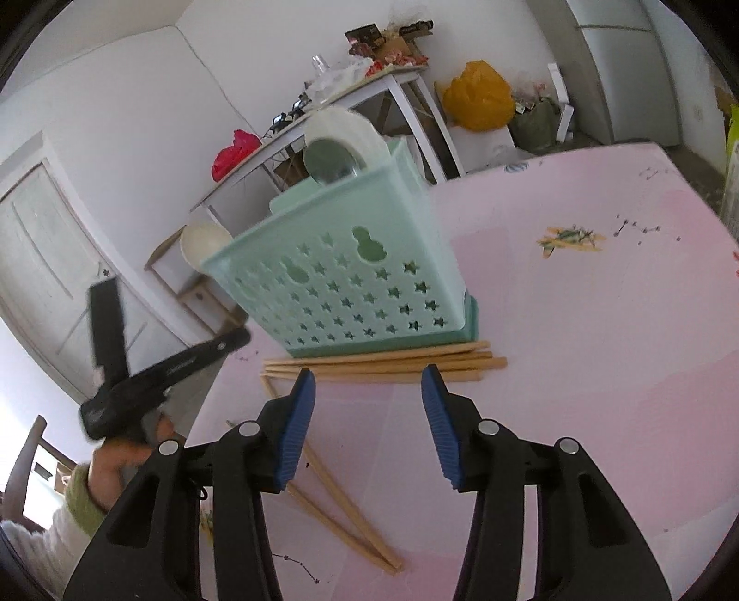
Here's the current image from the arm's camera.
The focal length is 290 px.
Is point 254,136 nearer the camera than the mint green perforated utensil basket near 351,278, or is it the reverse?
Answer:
The mint green perforated utensil basket near 351,278
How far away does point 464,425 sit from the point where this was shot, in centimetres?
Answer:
8 centimetres
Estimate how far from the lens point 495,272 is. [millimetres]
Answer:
232 millimetres
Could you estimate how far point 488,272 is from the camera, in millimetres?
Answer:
237 millimetres
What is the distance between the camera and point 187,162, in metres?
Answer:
1.59 metres
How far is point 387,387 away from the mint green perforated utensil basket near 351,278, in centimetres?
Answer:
9 centimetres
